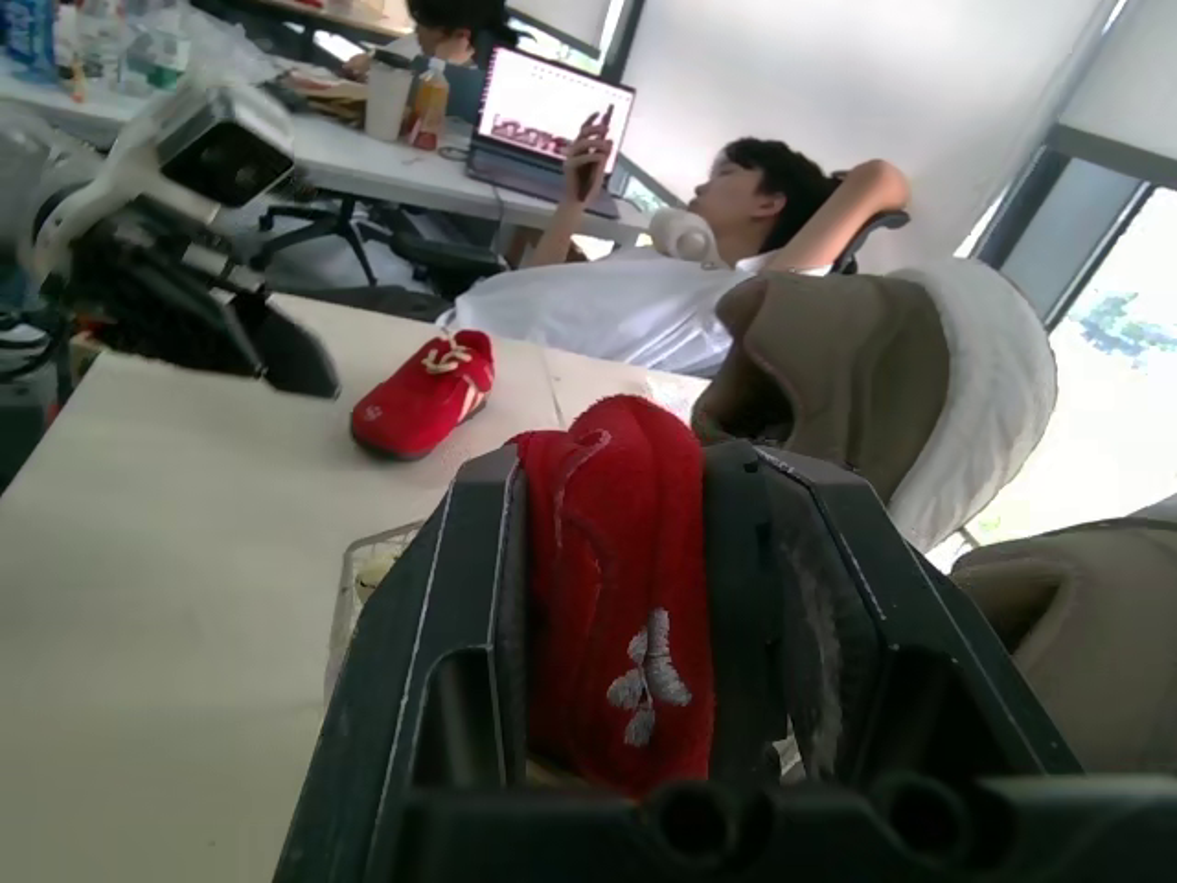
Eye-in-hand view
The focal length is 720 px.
How far away does the white shirt near (639, 304) sit from the point where this was shot? Answer in a sentence.

The distance from the camera to the white shirt near (639, 304) is 1057mm.

the red shoe near (438, 387), width
Answer in a sentence.

The red shoe near (438, 387) is approximately 68mm in width.

What depth does the camera see the red shoe near (438, 387) at? Answer in a sentence.

The depth of the red shoe near (438, 387) is 584mm.

